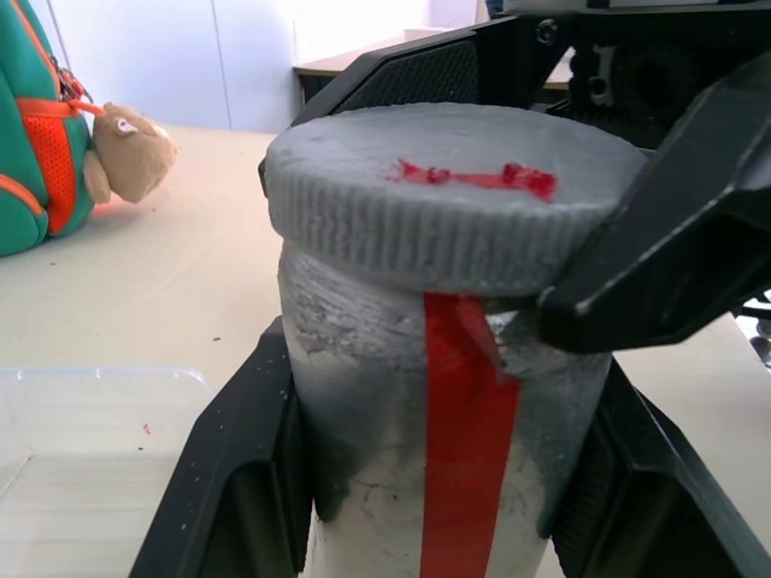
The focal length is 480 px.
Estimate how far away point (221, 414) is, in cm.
6.3
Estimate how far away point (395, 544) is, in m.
0.07
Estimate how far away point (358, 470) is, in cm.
6.3
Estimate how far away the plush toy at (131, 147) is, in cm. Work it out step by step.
Actual size ≈ 7.5 cm
Endpoints: (120, 196), (140, 114)
Size in pixels = √((140 − 120)² + (196 − 114)²) = 84 px
Distance = focal length × actual size / size in pixels = 480 × 7.5 / 84 = 42.9 cm
